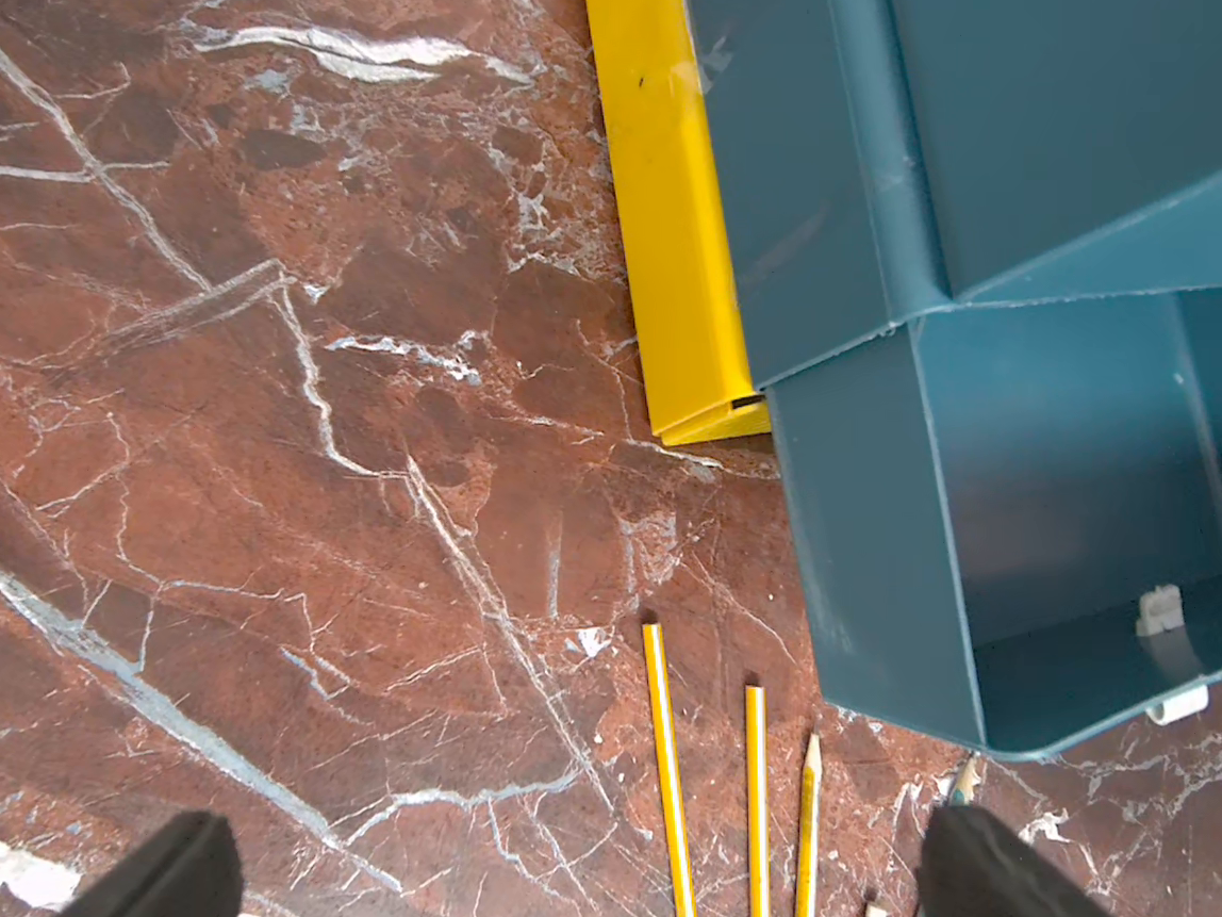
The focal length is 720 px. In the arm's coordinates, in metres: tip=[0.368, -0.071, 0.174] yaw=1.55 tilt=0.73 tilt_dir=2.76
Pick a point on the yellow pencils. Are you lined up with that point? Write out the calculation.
Yellow pencils: pixel (670, 802)
Spot straight below the gripper: (433, 693)
Error right in the image ~ 0.087 m
Error up in the image ~ -0.038 m
Image right, in the arm's axes = (cos(yaw), sin(yaw)) = (cos(1.55), sin(1.55)) = (0.021, 1.000)
Image up, in the arm's axes = (-sin(yaw), cos(yaw)) = (-1.000, 0.021)
Move = error right * image right + error up * image up = 0.087 * (0.021, 1.000) + (-0.038) * (-1.000, 0.021) = (0.040, 0.086) m
Goal = tip + move = (0.368, -0.071) + (0.040, 0.086) = (0.408, 0.015) m
Length of the move = sqrt(0.040**2 + 0.086**2) = 0.095 m
Lined up (within 0.02 m)? 0.095 >= 0.02, so no
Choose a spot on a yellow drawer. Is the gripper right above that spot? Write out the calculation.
Yellow drawer: pixel (664, 192)
Spot straight below the gripper: (433, 693)
Error right in the image ~ 0.066 m
Error up in the image ~ 0.156 m
Image right, in the arm's axes = (cos(yaw), sin(yaw)) = (cos(1.55), sin(1.55)) = (0.021, 1.000)
Image up, in the arm's axes = (-sin(yaw), cos(yaw)) = (-1.000, 0.021)
Move = error right * image right + error up * image up = 0.066 * (0.021, 1.000) + 0.156 * (-1.000, 0.021) = (-0.155, 0.069) m
Goal = tip + move = (0.368, -0.071) + (-0.155, 0.069) = (0.213, -0.002) m
Length of the move = sqrt((-0.155)**2 + 0.069**2) = 0.170 m
Lined up (within 0.02 m)? 0.170 >= 0.02, so no
